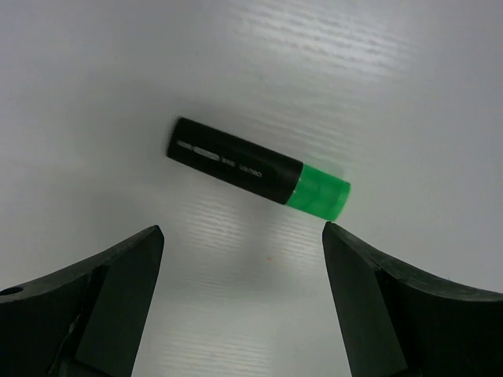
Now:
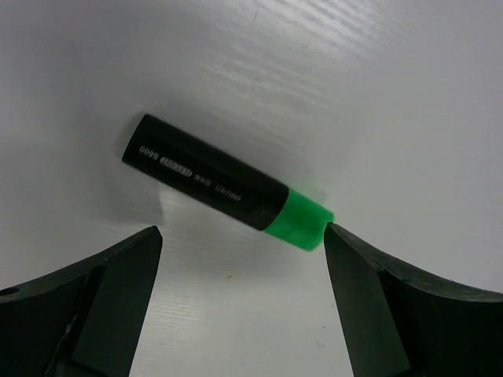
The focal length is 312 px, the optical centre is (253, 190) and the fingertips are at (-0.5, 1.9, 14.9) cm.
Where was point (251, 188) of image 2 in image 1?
[268, 165]
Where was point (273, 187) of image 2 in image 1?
[287, 163]
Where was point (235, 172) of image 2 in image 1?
[254, 153]
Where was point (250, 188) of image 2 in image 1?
[268, 165]
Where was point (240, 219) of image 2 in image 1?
[265, 196]
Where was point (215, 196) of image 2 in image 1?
[241, 175]
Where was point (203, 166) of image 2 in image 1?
[228, 152]
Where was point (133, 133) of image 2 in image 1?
[172, 132]
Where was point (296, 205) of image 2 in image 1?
[311, 178]
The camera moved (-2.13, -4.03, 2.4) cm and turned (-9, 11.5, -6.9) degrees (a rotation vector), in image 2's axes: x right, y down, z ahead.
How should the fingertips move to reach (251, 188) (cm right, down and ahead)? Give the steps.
Match in image 1: (268, 165)
Lens distortion: small
With the camera's turn undone = (268, 165) rotated by (9, -11.5, 6.9) degrees = (211, 112)
Parallax in y = 112 - 188 = -76 px
Pixels from centre = 112 - 190 = -78 px
Depth = (focal length * move down - pixels from centre * move ahead) / parallax = (312 * (-4.03) - (-78) * 2.4) / (-76) = (-1257.36 - (-187.2)) / (-76) = -1070.16 / (-76) = 14.1 cm
Right of the camera = (x - centre x) * depth / focal length = (251 - 253) * 14.1 / 312 = -0.1 cm
Down from the camera = (y - centre y) * depth / focal length = (188 - 190) * 14.1 / 312 = -0.1 cm
Offset = (right, down, depth) - fingertips = (-0.1, -0.1, 14.1) - (-0.5, 1.9, 14.9) = (0.4, -2.0, -0.8) cm
Would the fingertips close on that exact spot? no
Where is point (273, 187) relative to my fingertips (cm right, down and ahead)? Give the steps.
Match in image 1: (287, 163)
Lens distortion: small
With the camera's turn undone = (287, 163) rotated by (9, -11.5, 6.9) degrees = (230, 113)
Parallax in y = 113 - 187 = -74 px
Pixels from centre = 113 - 190 = -77 px
Depth = (focal length * move down - pixels from centre * move ahead) / parallax = (312 * (-4.03) - (-77) * 2.4) / (-74) = (-1257.36 - (-184.8)) / (-74) = -1072.56 / (-74) = 14.5 cm
Right of the camera = (x - centre x) * depth / focal length = (273 - 253) * 14.5 / 312 = 0.9 cm
Down from the camera = (y - centre y) * depth / focal length = (187 - 190) * 14.5 / 312 = -0.1 cm
Offset = (right, down, depth) - fingertips = (0.9, -0.1, 14.5) - (-0.5, 1.9, 14.9) = (1.4, -2.0, -0.4) cm
Would the fingertips close on that exact spot? maybe
